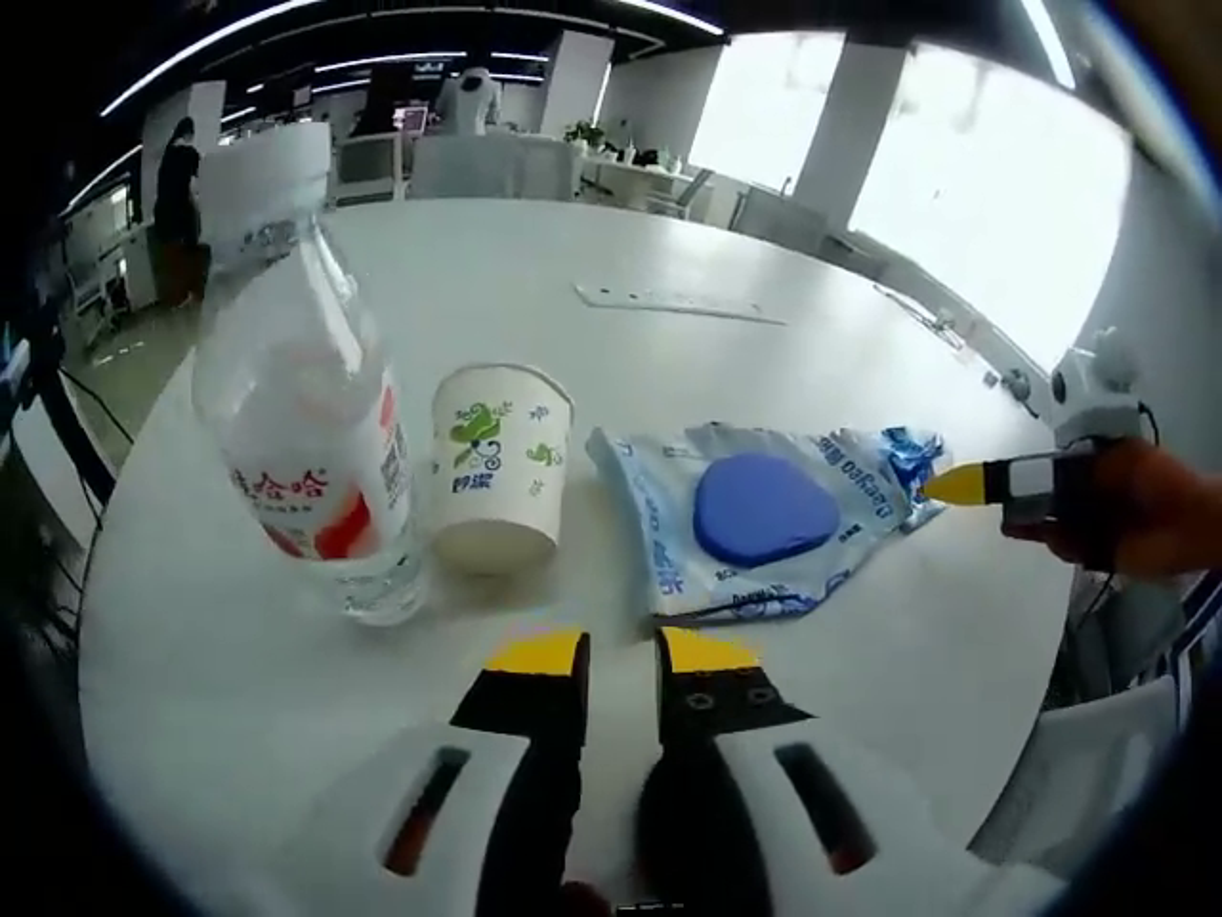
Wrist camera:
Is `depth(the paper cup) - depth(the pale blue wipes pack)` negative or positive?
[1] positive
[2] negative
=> 2
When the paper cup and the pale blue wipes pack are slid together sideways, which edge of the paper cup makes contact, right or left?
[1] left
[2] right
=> 2
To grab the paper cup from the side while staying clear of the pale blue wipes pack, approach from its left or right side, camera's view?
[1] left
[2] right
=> 1
